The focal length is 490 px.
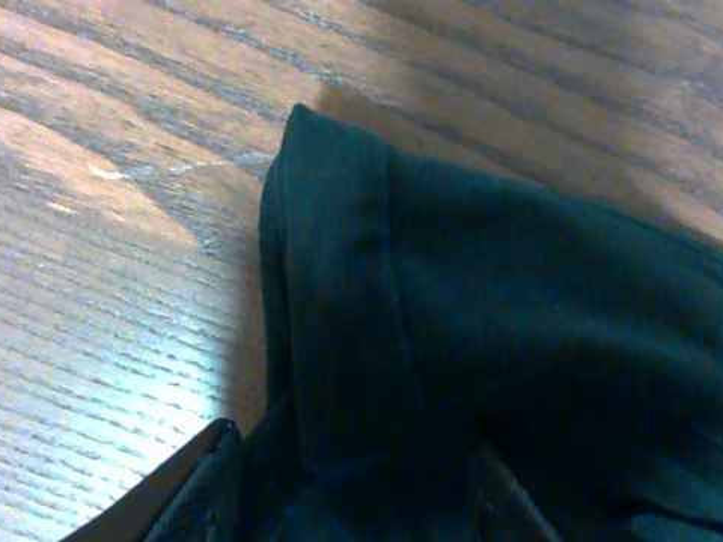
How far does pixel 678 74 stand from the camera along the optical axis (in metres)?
0.108

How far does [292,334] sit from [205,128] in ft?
0.159

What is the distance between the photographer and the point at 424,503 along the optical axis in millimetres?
109

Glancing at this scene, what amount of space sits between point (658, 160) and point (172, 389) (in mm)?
118

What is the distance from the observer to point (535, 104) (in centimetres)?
10.7

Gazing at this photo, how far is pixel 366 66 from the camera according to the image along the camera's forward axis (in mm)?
106

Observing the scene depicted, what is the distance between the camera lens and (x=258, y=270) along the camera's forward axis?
0.106 m

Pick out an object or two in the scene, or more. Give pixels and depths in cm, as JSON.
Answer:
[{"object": "hemmed cloth", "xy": [538, 331], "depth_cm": 10.7}]

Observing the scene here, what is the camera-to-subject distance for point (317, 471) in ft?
0.354

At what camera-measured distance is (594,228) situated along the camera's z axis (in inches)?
4.20

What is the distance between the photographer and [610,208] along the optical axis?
10.8 cm

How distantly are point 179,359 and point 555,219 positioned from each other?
3.42 inches

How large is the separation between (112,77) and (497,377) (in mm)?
107

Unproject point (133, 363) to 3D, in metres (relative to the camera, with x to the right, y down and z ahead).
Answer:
(-0.050, 0.020, 0.106)

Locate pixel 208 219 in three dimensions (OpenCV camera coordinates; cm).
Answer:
(-3.3, -1.1, 10.5)
